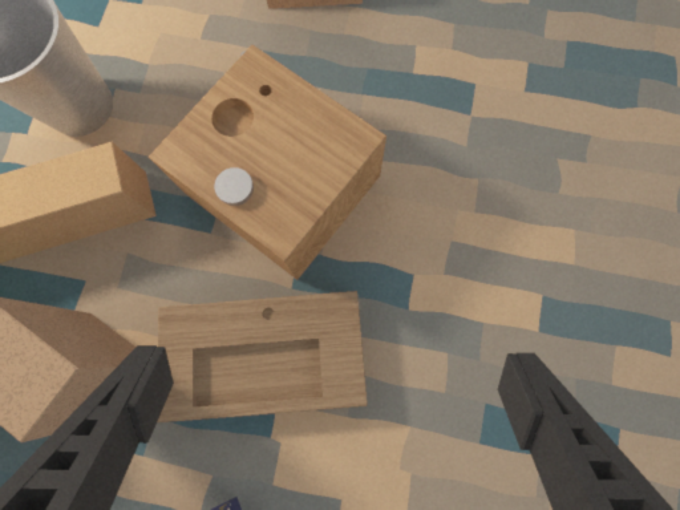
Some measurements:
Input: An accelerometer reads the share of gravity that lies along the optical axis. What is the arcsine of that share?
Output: Approximately 77 degrees.
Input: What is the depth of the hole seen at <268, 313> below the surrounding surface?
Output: Approximately 4 millimeters.
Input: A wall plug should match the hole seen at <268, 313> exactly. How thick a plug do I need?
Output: Approximately 9 millimeters.
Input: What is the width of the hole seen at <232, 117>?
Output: Approximately 30 millimeters.
